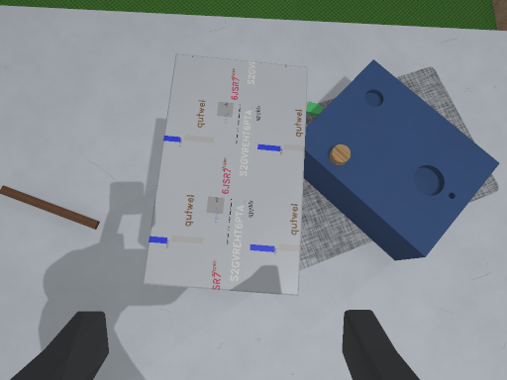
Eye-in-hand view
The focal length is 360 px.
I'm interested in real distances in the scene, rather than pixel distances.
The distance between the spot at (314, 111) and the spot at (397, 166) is 0.146 m.
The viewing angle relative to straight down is 14 degrees.
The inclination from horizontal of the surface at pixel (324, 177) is 90 degrees.
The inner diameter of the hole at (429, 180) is 0.037 m.
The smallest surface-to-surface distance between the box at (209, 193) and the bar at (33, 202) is 0.123 m.
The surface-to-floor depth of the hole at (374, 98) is 0.008 m.
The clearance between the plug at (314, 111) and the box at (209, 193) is 0.100 m.
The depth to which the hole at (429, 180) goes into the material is 0.010 m.
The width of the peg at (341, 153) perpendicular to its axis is 0.022 m.
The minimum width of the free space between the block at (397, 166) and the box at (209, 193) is 0.025 m.
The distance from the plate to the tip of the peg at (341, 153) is 0.011 m.
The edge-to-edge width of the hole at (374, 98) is 0.023 m.
